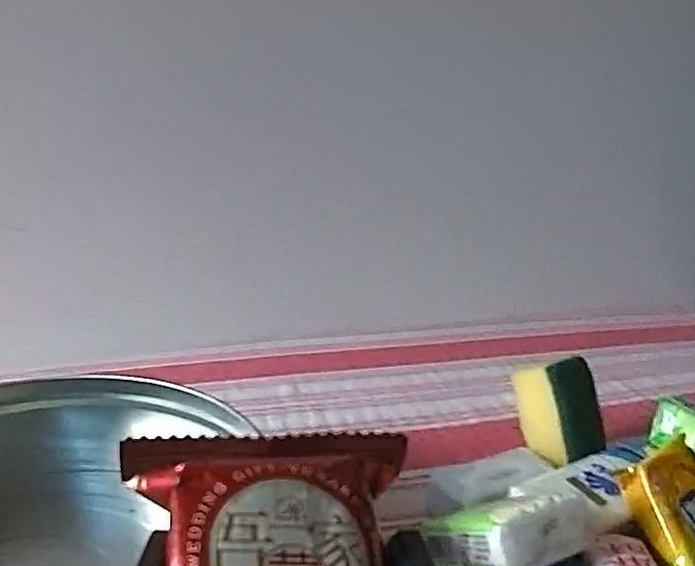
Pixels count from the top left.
Please report the distance between the lens and pixel (584,224). Round it. -> 64 centimeters.
what is distance of the plain pale wall at (201,62) to the camera
Round it. -> 50 centimeters.
I'm wondering how far pixel (526,282) is from the plain pale wall at (201,62). Round it. -> 39 centimeters.
What's the distance to pixel (451,330) from the camera position? Round it. -> 59 centimeters.
From the camera's viewpoint, is pixel (154,10) closer in than pixel (356,254)? Yes or no? -> Yes.
What is the distance between pixel (584,224) and pixel (154,10), measured point to point? Round it. -> 48 centimeters.
Depth estimate for pixel (348,82), please. Round it. -> 54 centimeters.
